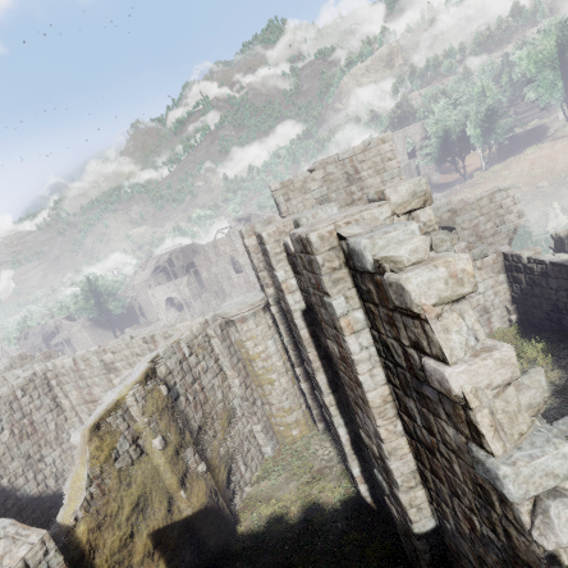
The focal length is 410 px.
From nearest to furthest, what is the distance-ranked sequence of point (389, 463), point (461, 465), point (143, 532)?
1. point (461, 465)
2. point (389, 463)
3. point (143, 532)

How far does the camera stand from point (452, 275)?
4474mm

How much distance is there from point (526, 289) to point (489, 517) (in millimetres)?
14301

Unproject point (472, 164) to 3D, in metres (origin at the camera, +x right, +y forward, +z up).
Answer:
(31.96, 73.40, 19.79)

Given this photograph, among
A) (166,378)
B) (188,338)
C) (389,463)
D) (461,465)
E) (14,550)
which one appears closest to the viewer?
(461,465)

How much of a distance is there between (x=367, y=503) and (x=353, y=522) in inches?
28.1

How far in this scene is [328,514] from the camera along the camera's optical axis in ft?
38.1

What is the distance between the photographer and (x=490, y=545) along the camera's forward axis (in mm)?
4968

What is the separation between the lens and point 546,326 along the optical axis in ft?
53.7

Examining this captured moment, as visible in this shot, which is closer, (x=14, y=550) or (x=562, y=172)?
(x=14, y=550)

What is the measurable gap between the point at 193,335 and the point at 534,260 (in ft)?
42.6

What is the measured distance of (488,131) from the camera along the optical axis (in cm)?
5578

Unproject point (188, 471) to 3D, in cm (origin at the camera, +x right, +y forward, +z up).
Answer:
(-285, 1157, -562)

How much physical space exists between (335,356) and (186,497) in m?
7.26

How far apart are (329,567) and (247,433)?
20.8 ft

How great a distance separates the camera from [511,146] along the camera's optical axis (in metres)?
62.9

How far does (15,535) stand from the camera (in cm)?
746

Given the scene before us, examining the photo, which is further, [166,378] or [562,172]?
[562,172]

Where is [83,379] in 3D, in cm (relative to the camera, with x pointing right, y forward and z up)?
(-941, 1854, -453)

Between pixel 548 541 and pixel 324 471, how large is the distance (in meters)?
10.9

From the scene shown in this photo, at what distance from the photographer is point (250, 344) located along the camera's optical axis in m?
15.7

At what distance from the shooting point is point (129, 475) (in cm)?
999

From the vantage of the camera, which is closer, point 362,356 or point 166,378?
point 362,356
